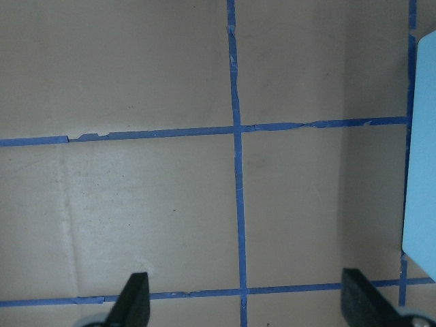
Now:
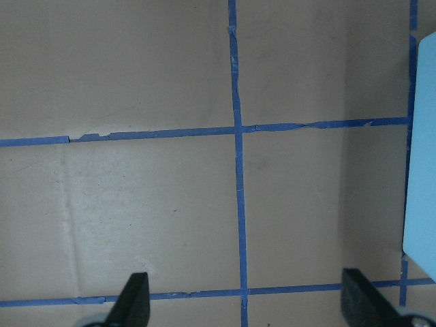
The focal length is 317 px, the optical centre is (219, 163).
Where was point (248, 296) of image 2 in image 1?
[248, 296]
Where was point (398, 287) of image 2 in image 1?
[397, 287]
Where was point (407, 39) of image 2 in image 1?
[406, 38]
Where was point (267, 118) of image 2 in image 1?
[266, 118]
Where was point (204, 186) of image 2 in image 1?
[203, 185]
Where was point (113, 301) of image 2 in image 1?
[113, 301]
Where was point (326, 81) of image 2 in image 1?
[325, 80]
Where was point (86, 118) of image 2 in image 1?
[85, 118]
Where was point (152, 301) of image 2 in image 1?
[152, 301]
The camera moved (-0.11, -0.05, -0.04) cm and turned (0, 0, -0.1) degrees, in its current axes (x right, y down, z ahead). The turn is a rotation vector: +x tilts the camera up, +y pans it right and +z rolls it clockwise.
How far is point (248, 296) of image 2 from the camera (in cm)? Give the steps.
Same point in image 1: (248, 296)
Lens distortion: small
Corrected for the turn = (248, 296) rotated by (0, 0, 0.1) degrees = (248, 296)
Disparity in x = 248 - 248 = 0 px, too small to triangulate
Estimated depth ≈ 47.2 cm
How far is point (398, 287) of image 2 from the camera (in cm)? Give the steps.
Same point in image 1: (397, 287)
Lens distortion: small
Corrected for the turn = (397, 287) rotated by (0, 0, 0.1) degrees = (397, 287)
Disparity in x = 397 - 398 = -1 px, too small to triangulate
Estimated depth ≈ 47.1 cm
